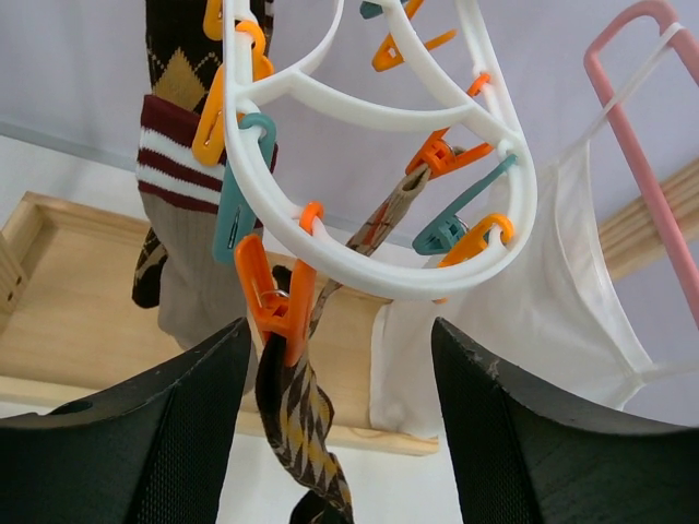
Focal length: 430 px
To sit at the horizontal centre of the frame, the white translucent garment seen at (547,313) should move left.
To reach the white translucent garment seen at (547,313), the orange clothespin seen at (280,313) would have to move horizontally in the image, toward the right.
depth from camera, the orange clothespin seen at (280,313) vs the white translucent garment seen at (547,313): closer
